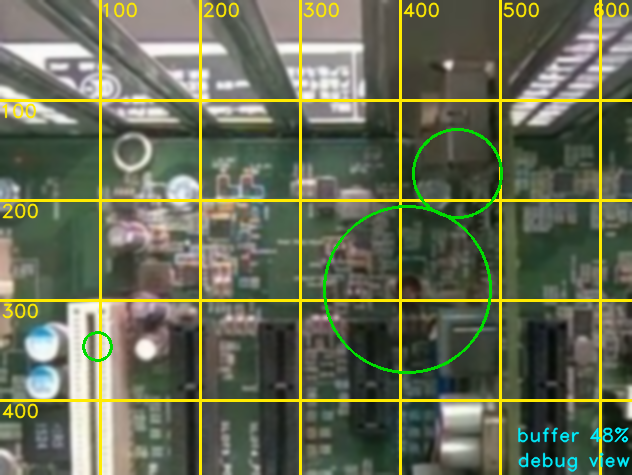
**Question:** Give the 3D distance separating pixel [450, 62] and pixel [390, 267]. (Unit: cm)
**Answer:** 7.2

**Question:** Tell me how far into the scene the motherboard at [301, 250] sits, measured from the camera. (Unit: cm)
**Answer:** 19.7

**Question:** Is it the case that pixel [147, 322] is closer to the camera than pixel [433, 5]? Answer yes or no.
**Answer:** No.

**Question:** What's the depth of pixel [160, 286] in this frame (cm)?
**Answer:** 19.8

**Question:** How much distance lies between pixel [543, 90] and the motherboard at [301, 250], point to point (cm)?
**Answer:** 7.2

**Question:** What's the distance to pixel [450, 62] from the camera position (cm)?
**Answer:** 13.2

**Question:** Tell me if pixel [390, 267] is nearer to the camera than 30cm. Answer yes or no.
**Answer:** Yes.

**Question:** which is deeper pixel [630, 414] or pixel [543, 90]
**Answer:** pixel [630, 414]

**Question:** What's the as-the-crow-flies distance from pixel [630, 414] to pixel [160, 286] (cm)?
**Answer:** 10.9

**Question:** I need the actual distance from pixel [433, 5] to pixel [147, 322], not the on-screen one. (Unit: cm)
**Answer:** 11.2

